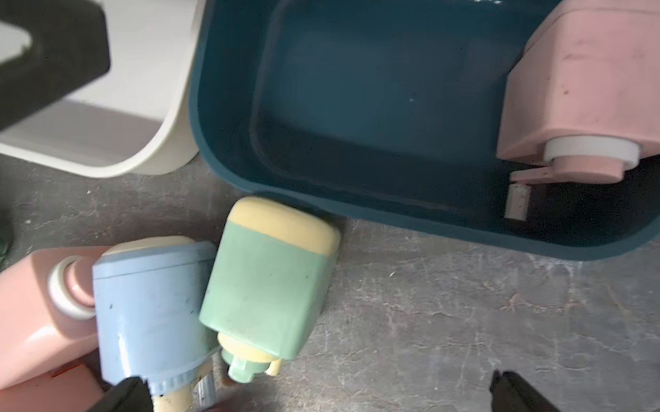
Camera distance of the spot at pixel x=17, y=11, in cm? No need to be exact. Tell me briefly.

The spot at pixel x=17, y=11 sits 7 cm from the camera.

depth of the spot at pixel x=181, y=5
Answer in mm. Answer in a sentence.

In camera coordinates, the spot at pixel x=181, y=5 has a depth of 267 mm.

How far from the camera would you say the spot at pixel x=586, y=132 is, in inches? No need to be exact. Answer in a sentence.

The distance from the camera to the spot at pixel x=586, y=132 is 6 in.

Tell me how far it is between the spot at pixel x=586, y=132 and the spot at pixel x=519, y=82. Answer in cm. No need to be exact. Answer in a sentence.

The distance separating the spot at pixel x=586, y=132 and the spot at pixel x=519, y=82 is roughly 6 cm.

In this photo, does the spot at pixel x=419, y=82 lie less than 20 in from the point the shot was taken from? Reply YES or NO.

YES.

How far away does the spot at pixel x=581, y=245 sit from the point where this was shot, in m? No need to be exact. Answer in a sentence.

Measured from the camera, the spot at pixel x=581, y=245 is 0.16 m away.

